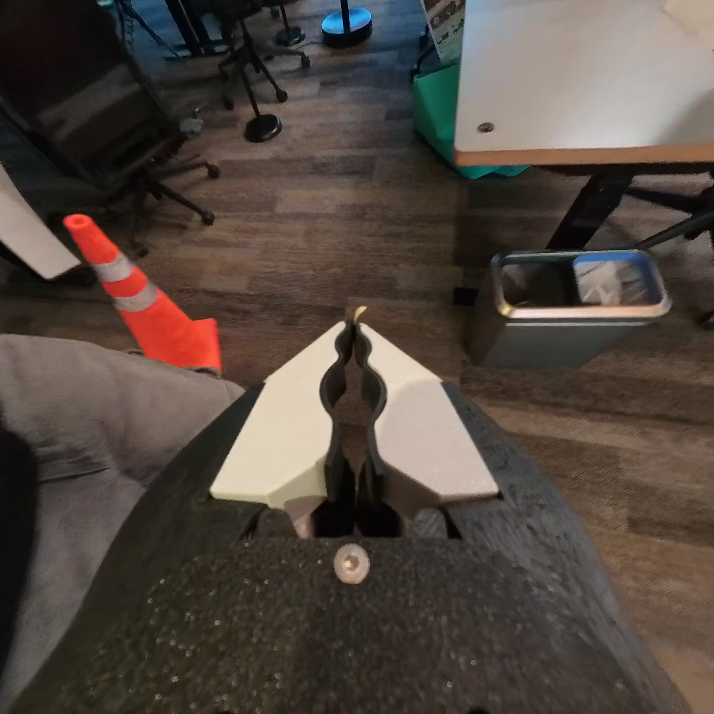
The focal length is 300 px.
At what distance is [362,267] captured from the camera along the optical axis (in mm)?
1408

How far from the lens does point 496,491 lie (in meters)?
0.064

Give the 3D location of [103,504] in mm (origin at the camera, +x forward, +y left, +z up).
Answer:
(220, 186, -109)

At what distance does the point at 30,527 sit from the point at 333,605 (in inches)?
10.26

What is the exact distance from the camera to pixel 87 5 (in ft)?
3.330

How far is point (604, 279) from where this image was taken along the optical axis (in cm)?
87.0

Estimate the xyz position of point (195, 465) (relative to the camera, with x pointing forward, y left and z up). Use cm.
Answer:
(7.0, 3.8, -2.5)

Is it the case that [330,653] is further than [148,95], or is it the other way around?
[148,95]

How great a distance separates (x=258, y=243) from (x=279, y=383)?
1.662 metres

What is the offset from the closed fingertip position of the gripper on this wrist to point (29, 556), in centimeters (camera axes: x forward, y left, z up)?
(3.2, 20.0, -13.8)

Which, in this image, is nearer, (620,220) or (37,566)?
(37,566)

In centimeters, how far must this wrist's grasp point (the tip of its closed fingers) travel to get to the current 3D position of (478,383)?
108.3

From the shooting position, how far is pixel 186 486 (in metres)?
0.065

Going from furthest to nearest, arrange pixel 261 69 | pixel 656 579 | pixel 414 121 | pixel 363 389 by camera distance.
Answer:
pixel 261 69, pixel 414 121, pixel 656 579, pixel 363 389

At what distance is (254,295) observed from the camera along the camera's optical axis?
1435mm

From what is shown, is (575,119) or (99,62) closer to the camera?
(575,119)

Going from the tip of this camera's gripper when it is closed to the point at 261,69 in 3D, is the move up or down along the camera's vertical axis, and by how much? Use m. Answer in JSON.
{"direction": "up", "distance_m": 1.873}

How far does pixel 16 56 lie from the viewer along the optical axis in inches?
38.11

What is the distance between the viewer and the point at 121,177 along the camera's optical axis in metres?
1.345

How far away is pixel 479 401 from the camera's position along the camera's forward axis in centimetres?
110.1

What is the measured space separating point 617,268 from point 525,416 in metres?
0.528

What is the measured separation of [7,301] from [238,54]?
2.088m

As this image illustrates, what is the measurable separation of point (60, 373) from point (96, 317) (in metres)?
1.701

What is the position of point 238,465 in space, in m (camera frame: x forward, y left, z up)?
(0.070, 0.028, -0.025)

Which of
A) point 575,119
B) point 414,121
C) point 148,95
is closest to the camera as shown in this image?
point 575,119

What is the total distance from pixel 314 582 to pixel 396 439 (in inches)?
1.45

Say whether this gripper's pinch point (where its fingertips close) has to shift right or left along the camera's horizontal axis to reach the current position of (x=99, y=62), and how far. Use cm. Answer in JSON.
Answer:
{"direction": "left", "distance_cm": 96.8}
